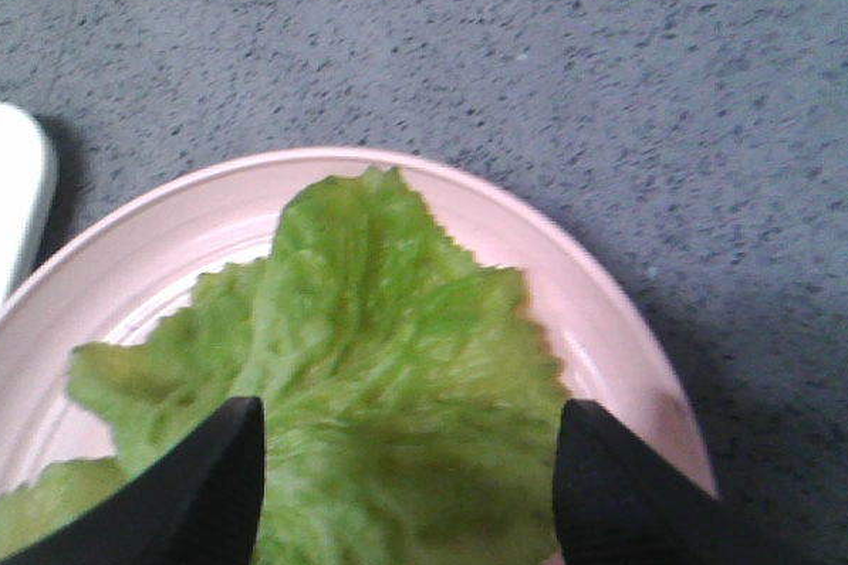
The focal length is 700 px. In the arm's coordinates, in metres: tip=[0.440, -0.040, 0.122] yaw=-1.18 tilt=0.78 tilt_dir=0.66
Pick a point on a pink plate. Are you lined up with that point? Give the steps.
Pink plate: pixel (128, 271)
Spot straight below the gripper: (455, 477)
Offset right in the image ≈ -0.095 m
Offset up in the image ≈ 0.059 m
Image right, in the arm's axes = (cos(yaw), sin(yaw)) = (cos(-1.18), sin(-1.18)) = (0.381, -0.925)
Image up, in the arm's axes = (-sin(yaw), cos(yaw)) = (0.925, 0.381)
Move = offset right · image right + offset up · image up = -0.095 · (0.381, -0.925) + 0.059 · (0.925, 0.381) = (0.018, 0.110) m
Target = tip + move = (0.440, -0.040) + (0.018, 0.110) = (0.458, 0.070) m
Distance to move = √(0.018² + 0.110²) = 0.111 m
Lined up (within 0.02 m)? 0.111 ≥ 0.02, so no
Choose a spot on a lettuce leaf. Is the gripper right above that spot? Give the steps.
Lettuce leaf: pixel (401, 368)
Spot straight below the gripper: (455, 477)
Offset right in the image ≈ -0.013 m
Offset up in the image ≈ 0.025 m
Image right, in the arm's axes = (cos(yaw), sin(yaw)) = (cos(-1.18), sin(-1.18)) = (0.381, -0.925)
Image up, in the arm's axes = (-sin(yaw), cos(yaw)) = (0.925, 0.381)
Move = offset right · image right + offset up · image up = -0.013 · (0.381, -0.925) + 0.025 · (0.925, 0.381) = (0.018, 0.022) m
Target = tip + move = (0.440, -0.040) + (0.018, 0.022) = (0.458, -0.018) m
Distance to move = √(0.018² + 0.022²) = 0.028 m
Lined up (within 0.02 m)? 0.028 ≥ 0.02, so no
